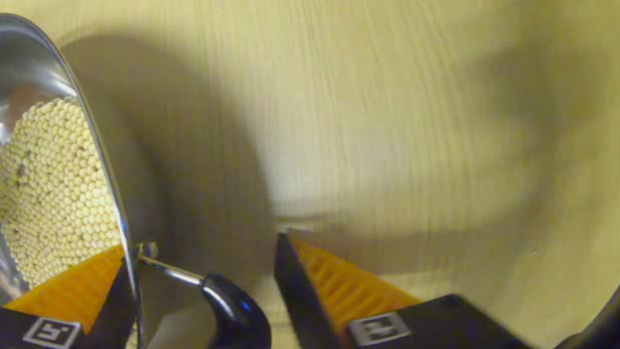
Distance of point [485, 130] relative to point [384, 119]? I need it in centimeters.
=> 5.7 cm
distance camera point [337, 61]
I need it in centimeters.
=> 15.7 cm
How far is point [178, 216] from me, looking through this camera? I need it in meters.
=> 0.173 m
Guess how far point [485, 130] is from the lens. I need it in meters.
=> 0.151 m
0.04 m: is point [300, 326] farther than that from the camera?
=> Yes
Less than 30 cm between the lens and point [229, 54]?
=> Yes
